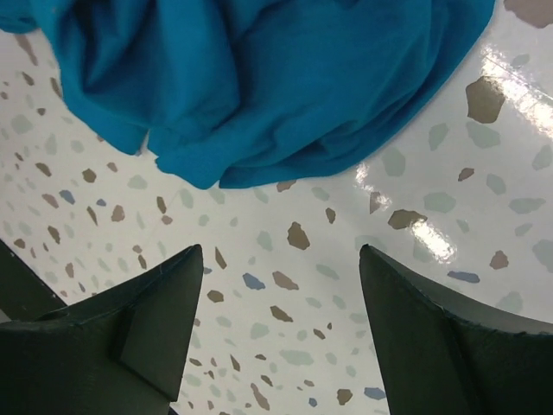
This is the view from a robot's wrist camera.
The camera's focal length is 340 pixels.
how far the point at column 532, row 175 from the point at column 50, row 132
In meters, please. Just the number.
0.339

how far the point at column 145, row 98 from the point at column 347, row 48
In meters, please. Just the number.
0.101

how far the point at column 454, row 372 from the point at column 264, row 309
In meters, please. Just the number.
0.204

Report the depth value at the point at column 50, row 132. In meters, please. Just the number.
0.281

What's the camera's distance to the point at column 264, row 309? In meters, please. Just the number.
0.261

